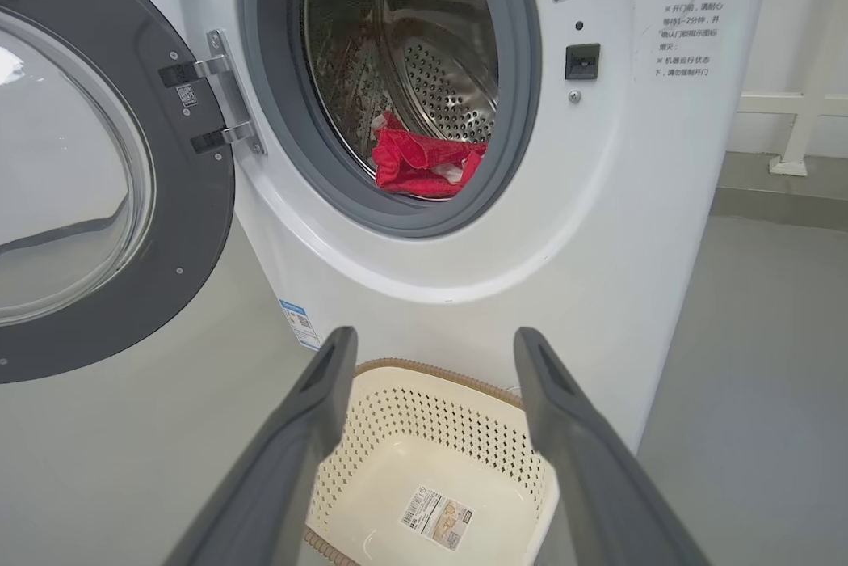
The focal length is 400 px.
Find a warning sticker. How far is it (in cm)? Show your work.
Position in the image: (435, 516)
Opposite edges: (409, 503), (465, 532)
Size in pixels = sqrt((465 - 409)^2 + (532 - 503)^2) = 63 px
Actual size ≈ 7.1 cm
Depth = focal length * actual size / size in pixels = 400 * 7.1 / 63 = 45.1 cm
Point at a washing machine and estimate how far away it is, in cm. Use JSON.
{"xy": [159, 231], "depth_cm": 43.7}
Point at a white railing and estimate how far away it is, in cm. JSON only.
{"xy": [808, 103], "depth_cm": 70.2}
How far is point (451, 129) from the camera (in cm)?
63.0
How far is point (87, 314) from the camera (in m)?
0.422
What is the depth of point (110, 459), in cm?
58.5
